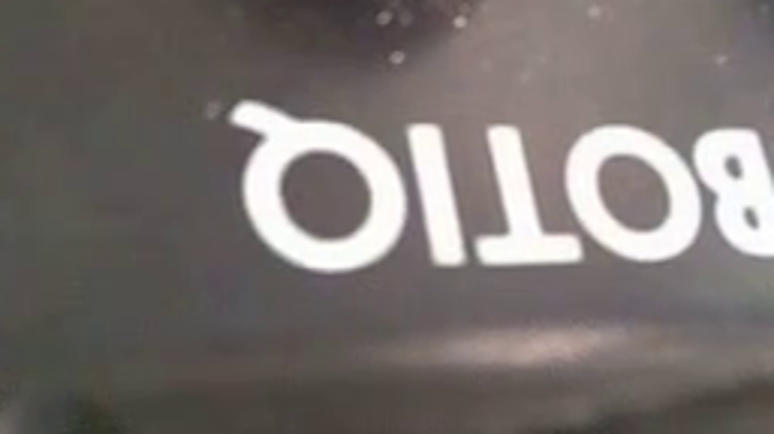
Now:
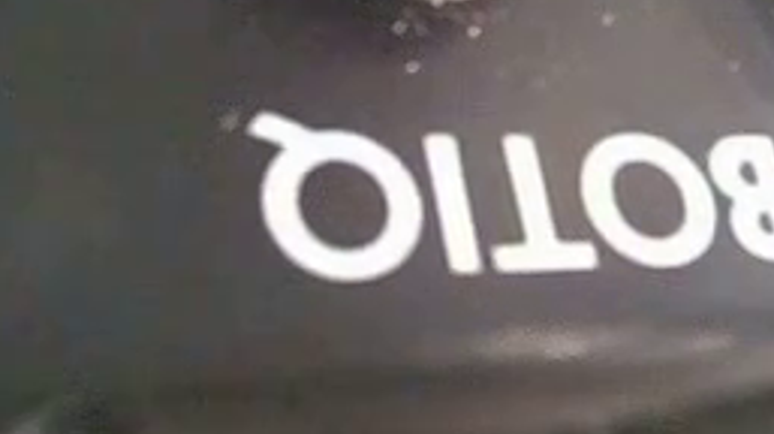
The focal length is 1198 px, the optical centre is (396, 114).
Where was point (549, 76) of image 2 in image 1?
moved
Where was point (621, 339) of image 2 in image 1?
moved
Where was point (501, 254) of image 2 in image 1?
moved
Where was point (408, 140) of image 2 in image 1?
moved
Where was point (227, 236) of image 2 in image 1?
moved
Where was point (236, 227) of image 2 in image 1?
moved
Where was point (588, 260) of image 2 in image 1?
moved
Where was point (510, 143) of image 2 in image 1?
moved
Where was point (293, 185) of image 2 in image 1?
moved
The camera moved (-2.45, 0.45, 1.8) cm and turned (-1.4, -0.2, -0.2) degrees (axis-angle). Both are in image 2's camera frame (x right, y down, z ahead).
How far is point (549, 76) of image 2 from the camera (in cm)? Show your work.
Same point in image 1: it moved, so can't triangulate
Estimated depth ≈ 6.8 cm
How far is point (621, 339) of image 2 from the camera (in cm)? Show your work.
Same point in image 1: it moved, so can't triangulate
Estimated depth ≈ 6.1 cm
